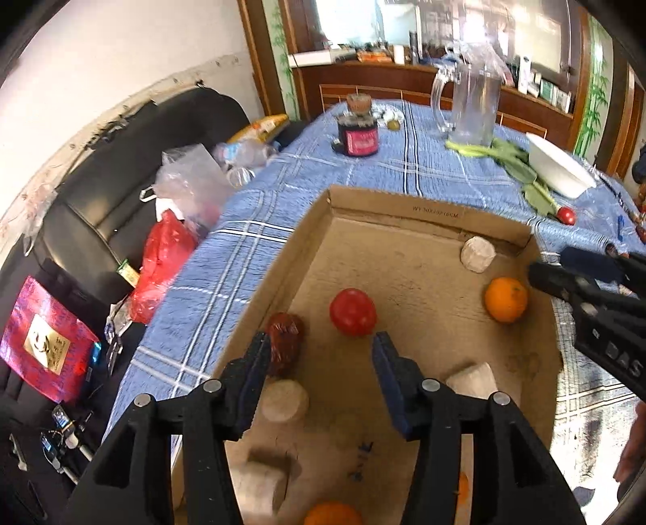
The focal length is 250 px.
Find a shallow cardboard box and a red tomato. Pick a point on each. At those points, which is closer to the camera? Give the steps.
Shallow cardboard box: at (404, 208), depth: about 20.9 cm
Red tomato: at (352, 312), depth: about 15.4 cm
Comparison: 15.4 < 20.9
Closer to the camera: red tomato
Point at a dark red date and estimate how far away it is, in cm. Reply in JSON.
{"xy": [285, 343], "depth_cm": 15.1}
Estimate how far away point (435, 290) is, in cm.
18.3
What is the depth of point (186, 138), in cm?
80.2
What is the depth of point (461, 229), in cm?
20.1
